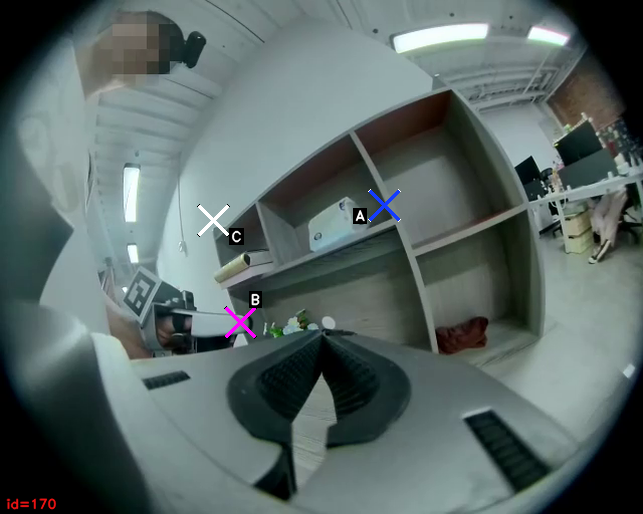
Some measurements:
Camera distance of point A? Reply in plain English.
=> Measured from the camera, point A is 14.9 inches away.
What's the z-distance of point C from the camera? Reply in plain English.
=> Along the camera's viewing axis, point C is 30.9 inches out.
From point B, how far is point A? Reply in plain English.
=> The vector from point B to point A has a length of 15.9 inches.
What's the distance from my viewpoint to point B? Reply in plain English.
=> Along the camera's viewing axis, point B is 6.6 inches out.
